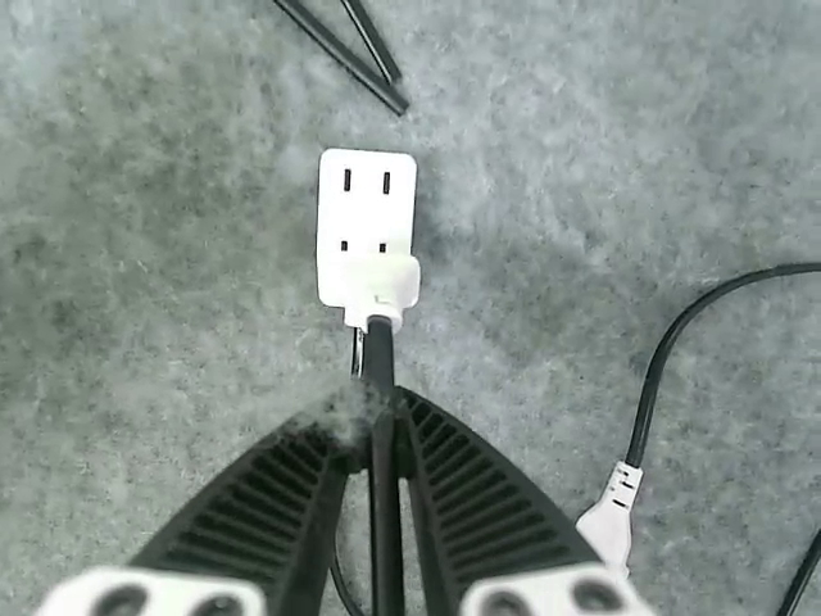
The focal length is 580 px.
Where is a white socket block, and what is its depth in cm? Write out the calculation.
Location: (368, 230)
Endpoints: (318, 227), (412, 231)
Size in pixels = √((412 - 318)² + (231 - 227)²) = 94 px
True size ≈ 2.9 cm
Depth = focal length · true size / size in pixels = 580 · 2.9 / 94 = 17.9 cm
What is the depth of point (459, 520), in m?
0.086
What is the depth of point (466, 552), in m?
0.080
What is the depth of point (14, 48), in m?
0.183
